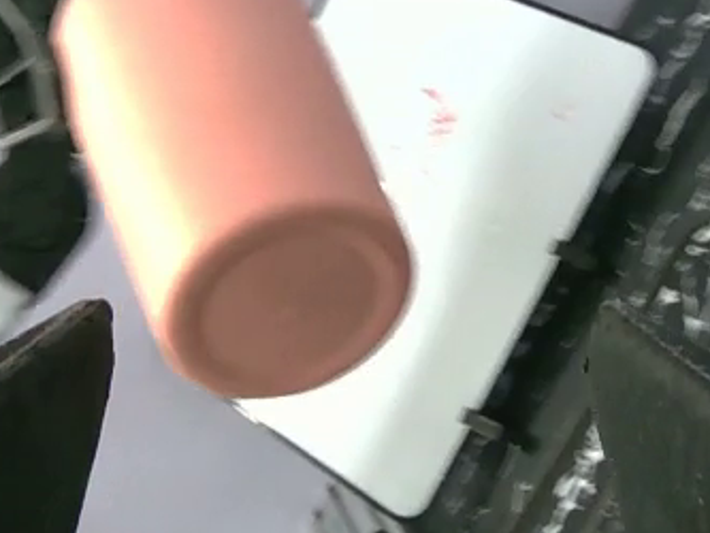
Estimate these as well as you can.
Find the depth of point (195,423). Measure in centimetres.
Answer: 81.6 centimetres
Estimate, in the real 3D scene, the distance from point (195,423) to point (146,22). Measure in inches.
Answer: 25.3 inches
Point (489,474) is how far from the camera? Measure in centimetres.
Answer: 65.2 centimetres
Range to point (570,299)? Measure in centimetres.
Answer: 64.7 centimetres
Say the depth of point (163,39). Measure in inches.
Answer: 8.4 inches
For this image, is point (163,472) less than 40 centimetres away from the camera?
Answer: no
